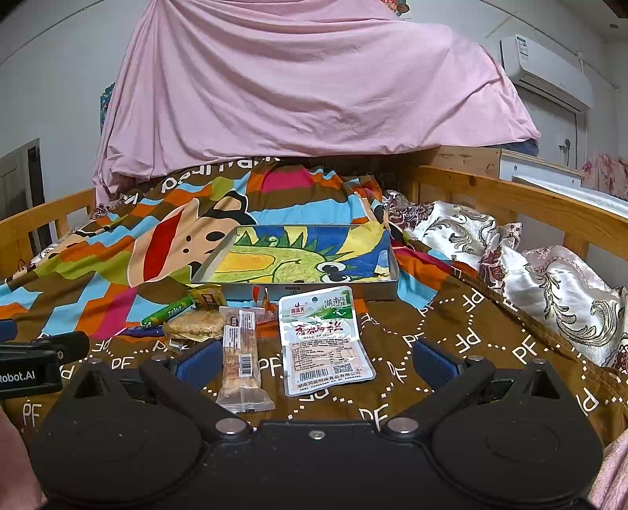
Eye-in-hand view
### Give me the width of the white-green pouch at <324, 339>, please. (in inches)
3.8 inches.

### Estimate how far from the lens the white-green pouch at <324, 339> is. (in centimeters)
35.3 centimeters.

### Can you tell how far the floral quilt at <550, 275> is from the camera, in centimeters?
28.8 centimeters.

